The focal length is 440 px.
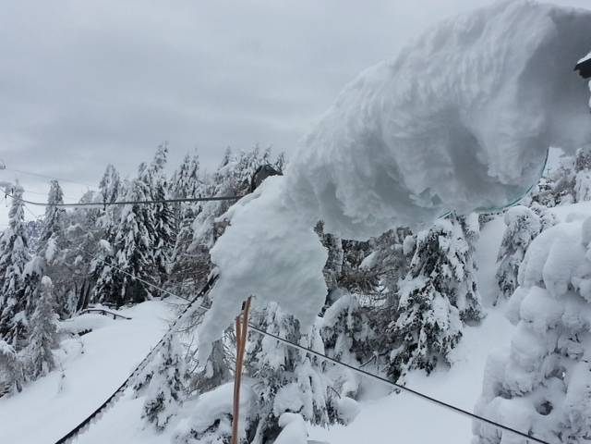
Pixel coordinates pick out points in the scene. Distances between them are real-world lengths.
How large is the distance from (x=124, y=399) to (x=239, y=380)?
47.6 ft

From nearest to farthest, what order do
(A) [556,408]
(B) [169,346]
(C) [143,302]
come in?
(A) [556,408], (B) [169,346], (C) [143,302]

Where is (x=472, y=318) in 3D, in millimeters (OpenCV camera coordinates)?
(4918, 2684, 12250)

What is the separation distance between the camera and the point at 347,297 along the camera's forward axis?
38.6 ft

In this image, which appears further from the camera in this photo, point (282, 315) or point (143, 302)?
point (143, 302)

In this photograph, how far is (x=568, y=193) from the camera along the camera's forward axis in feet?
51.7

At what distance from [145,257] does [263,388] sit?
2262 centimetres

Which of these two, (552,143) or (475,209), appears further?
(475,209)

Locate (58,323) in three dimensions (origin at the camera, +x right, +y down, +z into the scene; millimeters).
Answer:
(-11151, 4760, 20734)

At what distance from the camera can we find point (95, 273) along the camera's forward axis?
2820 cm

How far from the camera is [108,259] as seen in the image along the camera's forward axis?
86.5ft

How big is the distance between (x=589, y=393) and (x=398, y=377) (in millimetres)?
9554

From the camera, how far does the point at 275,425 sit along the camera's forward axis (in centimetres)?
636

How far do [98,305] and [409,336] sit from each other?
2152 centimetres

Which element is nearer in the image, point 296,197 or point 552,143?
point 552,143

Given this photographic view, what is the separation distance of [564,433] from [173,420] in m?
10.1

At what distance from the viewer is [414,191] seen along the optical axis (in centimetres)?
142

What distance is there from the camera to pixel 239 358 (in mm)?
1978

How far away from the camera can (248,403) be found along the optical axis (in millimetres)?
6477

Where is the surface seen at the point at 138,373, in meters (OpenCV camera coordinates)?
(-0.70, 0.67, 1.97)

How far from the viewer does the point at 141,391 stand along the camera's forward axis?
42.0 ft

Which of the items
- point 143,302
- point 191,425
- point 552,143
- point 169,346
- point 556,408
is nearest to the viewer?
point 552,143

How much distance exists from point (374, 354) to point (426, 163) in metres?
11.8
